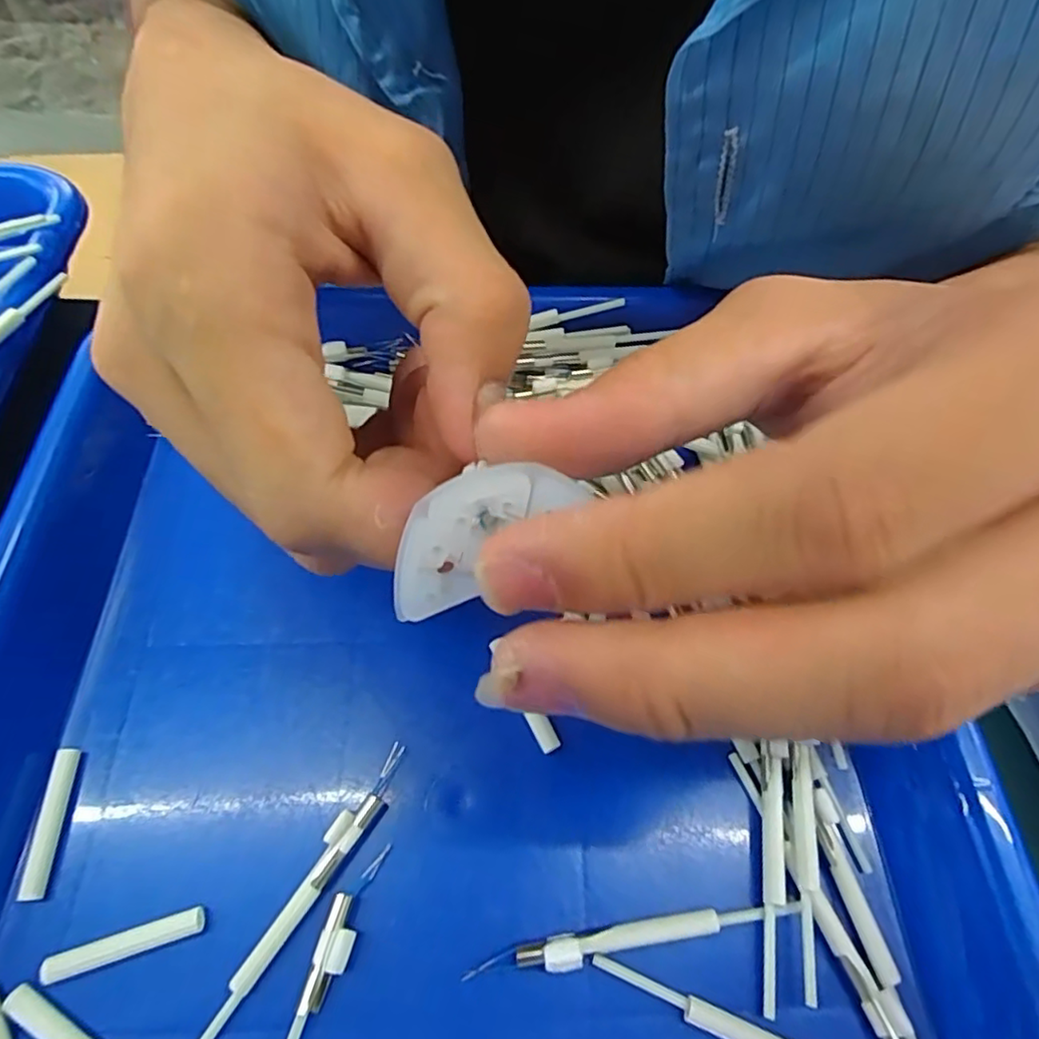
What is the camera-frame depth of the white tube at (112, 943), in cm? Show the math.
Opposite edges: (38, 975), (205, 917)
Real span parallel to the image plane ≈ 4.1 cm
Span in the image = sqrt((205 - 38)^2 + (975 - 917)^2) = 177 px
Focal length ≈ 630 px
Depth = focal length * real span / span in the image = 630 * 4.1 / 177 = 14.6 cm
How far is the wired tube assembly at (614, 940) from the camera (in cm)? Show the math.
Opposite edges: (465, 973), (766, 914)
Real span parallel to the image plane ≈ 7.1 cm
Span in the image = sqrt((766 - 465)^2 + (973 - 914)^2) = 307 px
Depth = focal length * real span / span in the image = 630 * 7.1 / 307 = 14.6 cm
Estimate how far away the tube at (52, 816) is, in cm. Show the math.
Opposite edges: (68, 747), (28, 902)
Real span parallel to the image plane ≈ 4.0 cm
Span in the image = sqrt((68 - 28)^2 + (902 - 747)^2) = 160 px
Depth = focal length * real span / span in the image = 630 * 4.0 / 160 = 15.8 cm
